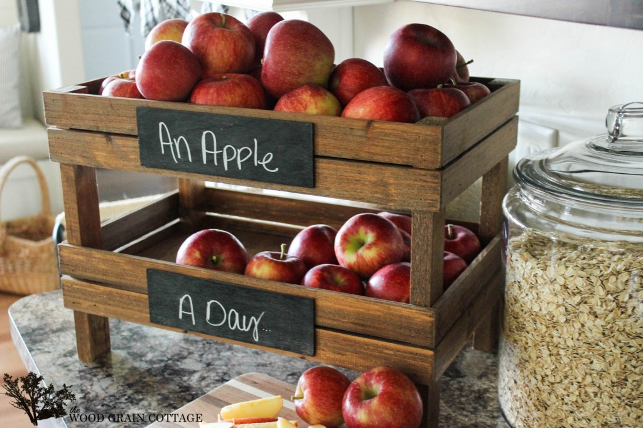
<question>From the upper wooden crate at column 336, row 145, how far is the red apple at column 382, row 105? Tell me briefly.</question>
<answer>They're about 5.9 cm apart.</answer>
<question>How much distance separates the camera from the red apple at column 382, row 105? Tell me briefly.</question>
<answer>Roughly 104.8 cm from the viewpoint.</answer>
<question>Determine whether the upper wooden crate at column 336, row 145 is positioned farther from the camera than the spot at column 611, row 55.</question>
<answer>no</answer>
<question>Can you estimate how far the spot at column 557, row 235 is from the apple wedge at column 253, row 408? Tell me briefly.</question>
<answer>Around 35.3 cm.</answer>
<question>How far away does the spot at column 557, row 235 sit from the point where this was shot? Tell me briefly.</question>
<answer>105.3 cm from the camera.</answer>
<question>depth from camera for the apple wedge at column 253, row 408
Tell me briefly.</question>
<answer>It's roughly 112.1 cm from the lens.</answer>
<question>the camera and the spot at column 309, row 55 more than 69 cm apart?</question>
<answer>yes</answer>
